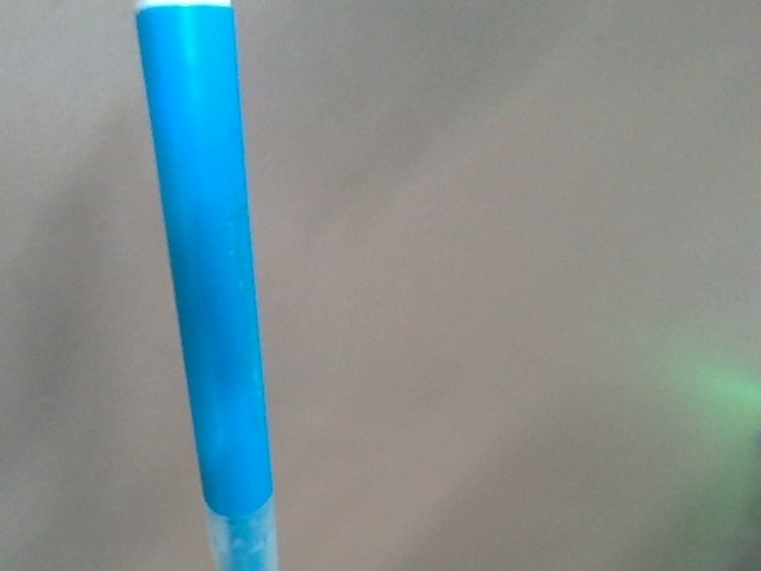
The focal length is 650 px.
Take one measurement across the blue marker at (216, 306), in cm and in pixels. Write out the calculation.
Physical size: about 1.4 cm
Edges: (177, 310), (256, 304)
Size in the image = sqrt((256 - 177)^2 + (310 - 304)^2) = 79 px
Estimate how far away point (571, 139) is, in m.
0.317
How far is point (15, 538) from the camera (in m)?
0.312
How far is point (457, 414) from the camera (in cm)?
37.3
